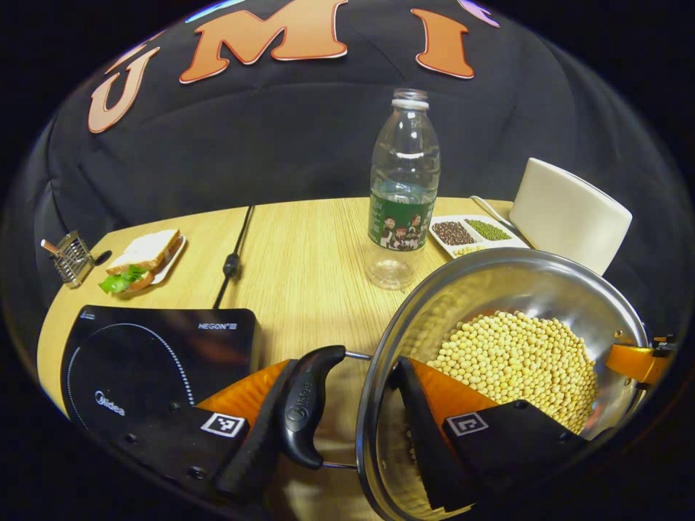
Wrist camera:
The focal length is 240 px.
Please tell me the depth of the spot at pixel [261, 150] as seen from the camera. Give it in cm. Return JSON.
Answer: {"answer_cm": 39.3}
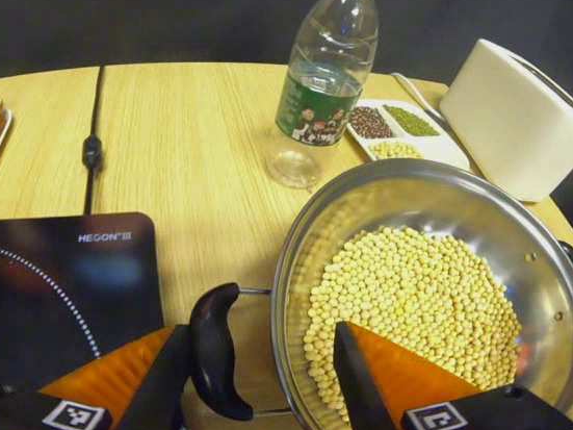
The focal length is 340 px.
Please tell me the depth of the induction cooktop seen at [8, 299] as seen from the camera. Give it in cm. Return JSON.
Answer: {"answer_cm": 14.0}
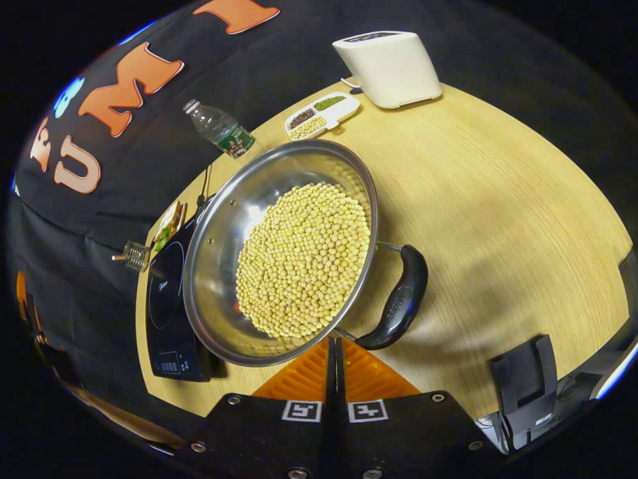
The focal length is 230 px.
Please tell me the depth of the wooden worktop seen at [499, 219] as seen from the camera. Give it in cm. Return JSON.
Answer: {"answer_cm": 15.6}
